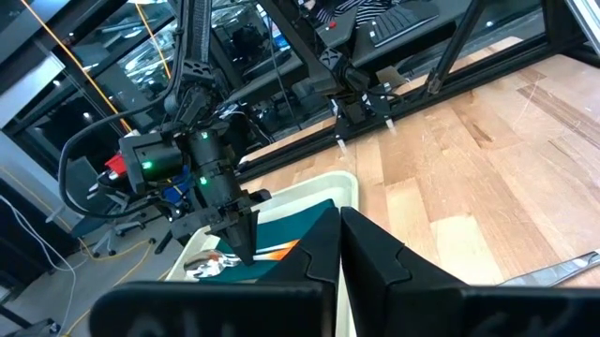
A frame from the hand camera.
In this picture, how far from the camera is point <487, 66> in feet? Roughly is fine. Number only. 2
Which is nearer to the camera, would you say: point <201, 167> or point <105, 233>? point <201, 167>
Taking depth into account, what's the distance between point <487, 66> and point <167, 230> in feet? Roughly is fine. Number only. 11
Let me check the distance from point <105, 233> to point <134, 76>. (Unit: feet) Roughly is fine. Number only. 7
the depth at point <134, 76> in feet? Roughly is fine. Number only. 12
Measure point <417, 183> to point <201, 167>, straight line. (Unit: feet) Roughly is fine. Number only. 1
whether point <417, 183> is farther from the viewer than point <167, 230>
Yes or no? no
